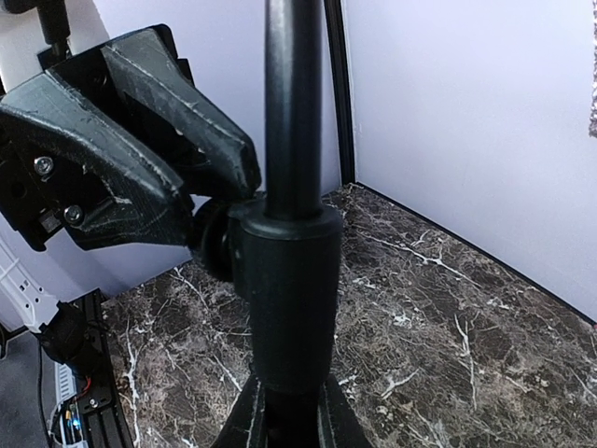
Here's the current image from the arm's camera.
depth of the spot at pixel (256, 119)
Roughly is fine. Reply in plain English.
Along the camera's viewing axis, the spot at pixel (256, 119) is 69 cm out.
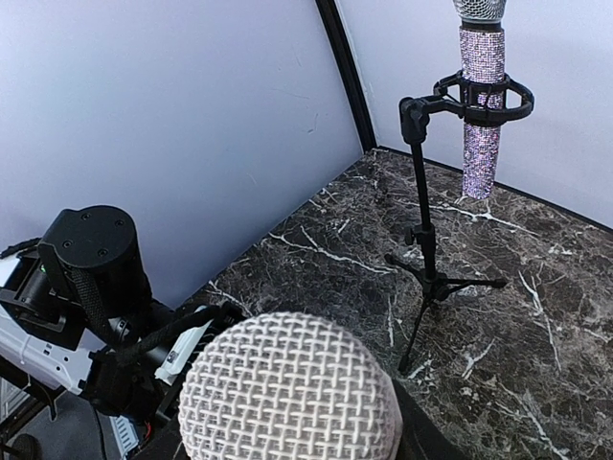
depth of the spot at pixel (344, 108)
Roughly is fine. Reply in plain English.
Along the camera's viewing axis, the spot at pixel (344, 108) is 77 cm out.
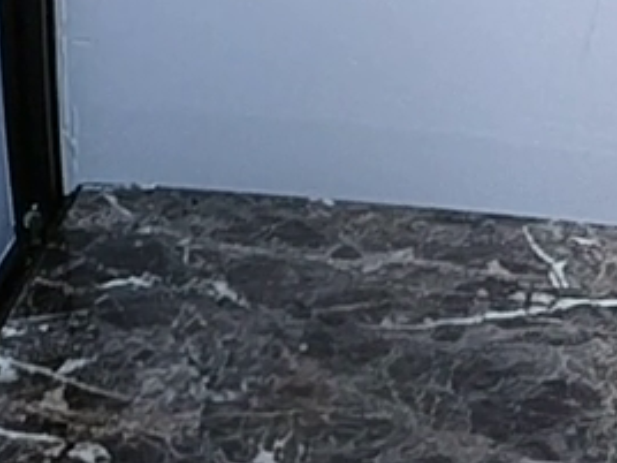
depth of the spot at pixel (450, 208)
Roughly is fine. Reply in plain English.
Along the camera's viewing axis, the spot at pixel (450, 208) is 54 cm out.
